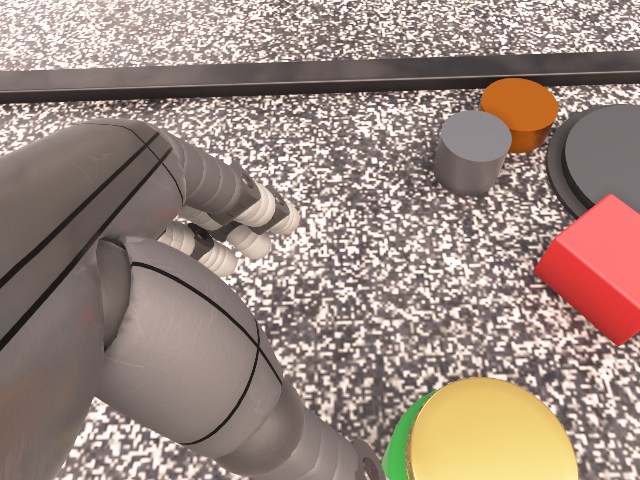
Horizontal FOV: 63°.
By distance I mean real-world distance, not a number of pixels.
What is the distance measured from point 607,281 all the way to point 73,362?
0.908 feet

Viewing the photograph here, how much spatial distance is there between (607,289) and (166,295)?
26.6cm

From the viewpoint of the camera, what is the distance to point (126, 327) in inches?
2.85

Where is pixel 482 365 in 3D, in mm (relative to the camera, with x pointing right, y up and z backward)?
(90, -70, -292)

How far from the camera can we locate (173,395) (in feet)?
0.254

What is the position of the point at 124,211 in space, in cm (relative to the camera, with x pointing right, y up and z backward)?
(-3.1, 0.5, -8.5)

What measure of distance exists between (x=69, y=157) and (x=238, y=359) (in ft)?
0.136

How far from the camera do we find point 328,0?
47.1 centimetres

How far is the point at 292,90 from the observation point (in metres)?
0.405

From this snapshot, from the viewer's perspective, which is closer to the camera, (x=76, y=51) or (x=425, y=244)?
(x=425, y=244)

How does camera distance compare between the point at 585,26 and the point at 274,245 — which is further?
the point at 585,26

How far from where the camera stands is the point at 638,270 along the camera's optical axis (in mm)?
276

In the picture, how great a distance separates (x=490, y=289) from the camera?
31.6cm

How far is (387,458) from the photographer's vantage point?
21.8cm

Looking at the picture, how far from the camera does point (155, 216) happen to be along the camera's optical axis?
0.095 metres

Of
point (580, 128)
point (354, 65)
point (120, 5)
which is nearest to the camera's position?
point (580, 128)

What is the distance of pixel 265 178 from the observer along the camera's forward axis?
0.366m

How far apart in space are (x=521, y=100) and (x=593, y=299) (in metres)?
0.153

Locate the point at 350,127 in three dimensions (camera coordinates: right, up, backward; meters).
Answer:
(0.023, 0.083, -0.389)

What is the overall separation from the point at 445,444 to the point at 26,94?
1.284 feet

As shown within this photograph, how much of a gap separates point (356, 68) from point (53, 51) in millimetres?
257

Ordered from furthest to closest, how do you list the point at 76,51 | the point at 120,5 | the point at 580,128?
the point at 120,5 → the point at 76,51 → the point at 580,128

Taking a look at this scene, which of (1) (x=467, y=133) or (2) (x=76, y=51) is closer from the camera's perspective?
(1) (x=467, y=133)
